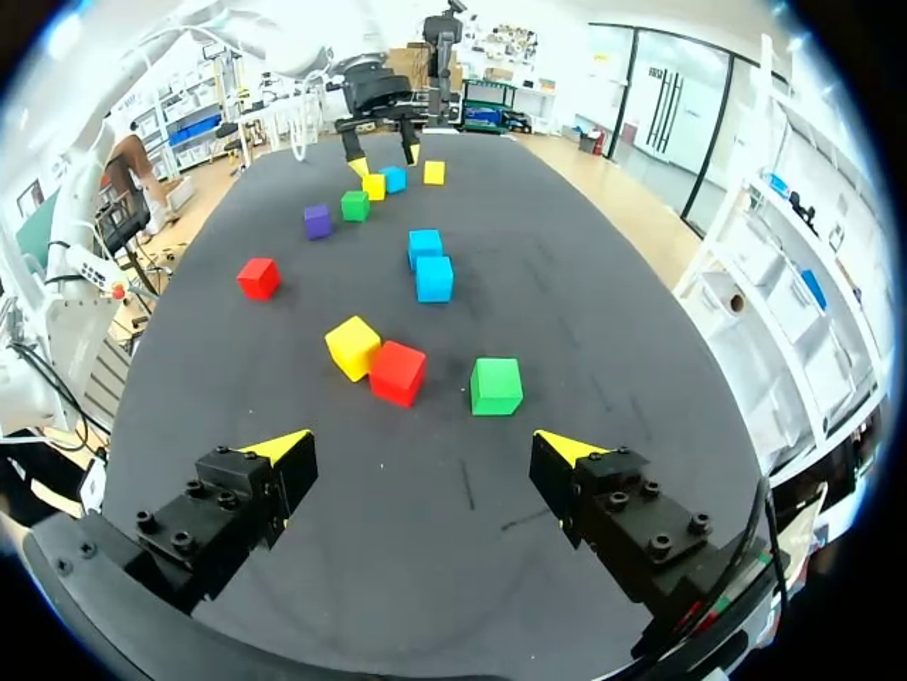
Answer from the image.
1. Horizontally speaking, is the green cube at (496, 386) between the red cube at (260, 277) and the left edge of the image?
No.
2. If the image were rotated by four quarter turns, would the red cube at (260, 277) sit on the right or left?
Left.
3. If this image were projected onto a thin translucent screen, which side of the green cube at (496, 386) would the yellow cube at (355, 344) seem to be on, left or right, to someone standing behind the screen?
Right.
